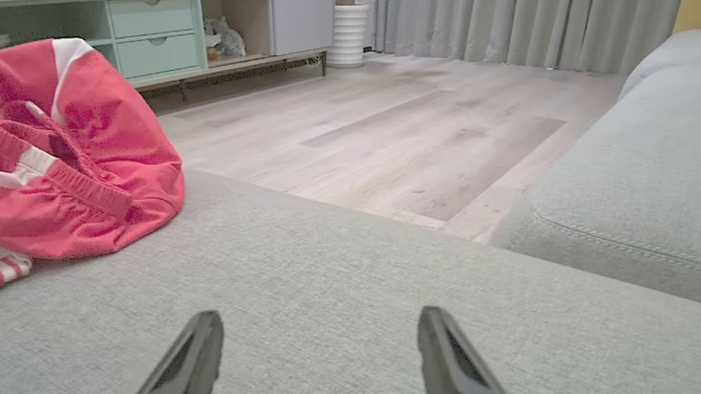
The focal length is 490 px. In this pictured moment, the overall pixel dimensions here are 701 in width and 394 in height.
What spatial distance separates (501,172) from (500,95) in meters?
1.147

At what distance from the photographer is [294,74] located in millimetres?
3113

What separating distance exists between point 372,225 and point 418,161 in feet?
4.331

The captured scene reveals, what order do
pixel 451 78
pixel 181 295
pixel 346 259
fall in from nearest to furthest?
pixel 181 295
pixel 346 259
pixel 451 78

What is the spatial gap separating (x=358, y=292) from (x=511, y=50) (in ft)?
11.612

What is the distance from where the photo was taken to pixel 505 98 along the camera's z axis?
100.59 inches

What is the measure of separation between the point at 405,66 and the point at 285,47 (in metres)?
0.966

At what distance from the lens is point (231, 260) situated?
298 mm

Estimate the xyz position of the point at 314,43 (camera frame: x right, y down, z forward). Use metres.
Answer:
(-0.209, -0.847, 2.916)

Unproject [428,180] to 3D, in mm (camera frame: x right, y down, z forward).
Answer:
(231, -44, 1503)

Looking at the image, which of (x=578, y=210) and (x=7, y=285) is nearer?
(x=7, y=285)

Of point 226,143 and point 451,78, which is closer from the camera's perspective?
point 226,143

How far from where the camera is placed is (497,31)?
3.509m

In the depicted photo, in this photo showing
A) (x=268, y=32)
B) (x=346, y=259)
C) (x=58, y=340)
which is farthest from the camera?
(x=268, y=32)

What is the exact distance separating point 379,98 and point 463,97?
1.343ft

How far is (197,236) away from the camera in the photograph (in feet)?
1.088

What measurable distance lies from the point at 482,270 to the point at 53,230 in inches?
10.60

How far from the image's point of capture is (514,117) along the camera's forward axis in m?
2.192

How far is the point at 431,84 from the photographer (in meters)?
2.889

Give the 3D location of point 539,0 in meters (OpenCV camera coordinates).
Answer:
(1.160, -1.196, 3.337)

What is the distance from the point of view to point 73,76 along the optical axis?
1.282ft

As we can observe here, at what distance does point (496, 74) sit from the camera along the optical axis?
3.175m

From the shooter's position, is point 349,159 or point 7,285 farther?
point 349,159
